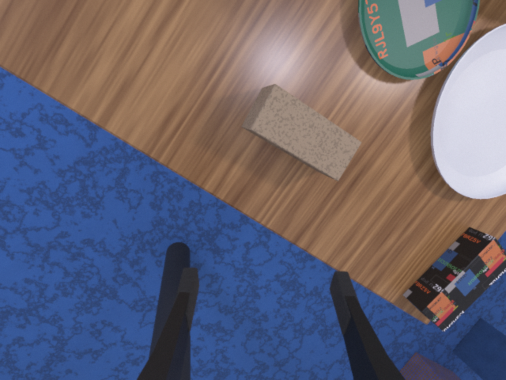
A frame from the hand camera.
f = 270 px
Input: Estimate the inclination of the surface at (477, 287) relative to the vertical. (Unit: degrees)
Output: 90
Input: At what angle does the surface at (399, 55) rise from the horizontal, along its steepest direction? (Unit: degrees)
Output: 0
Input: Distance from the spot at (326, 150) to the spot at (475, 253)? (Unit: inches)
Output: 10.0
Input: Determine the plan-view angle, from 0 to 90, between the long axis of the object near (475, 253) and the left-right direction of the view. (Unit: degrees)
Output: 46
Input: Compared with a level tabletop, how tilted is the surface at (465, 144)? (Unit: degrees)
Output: 0
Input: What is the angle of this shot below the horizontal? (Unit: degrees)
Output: 70
